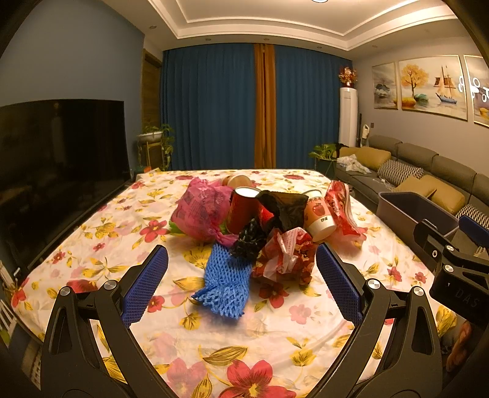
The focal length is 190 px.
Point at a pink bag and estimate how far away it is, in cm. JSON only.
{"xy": [200, 211], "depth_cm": 28.8}
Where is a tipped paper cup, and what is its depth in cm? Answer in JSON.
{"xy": [319, 217], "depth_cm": 30.2}
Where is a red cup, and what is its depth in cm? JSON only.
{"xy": [241, 209], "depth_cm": 32.3}
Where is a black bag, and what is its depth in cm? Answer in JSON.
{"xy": [282, 208], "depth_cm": 25.0}
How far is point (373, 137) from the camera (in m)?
2.411
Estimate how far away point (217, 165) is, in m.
3.243
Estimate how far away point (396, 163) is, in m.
1.724
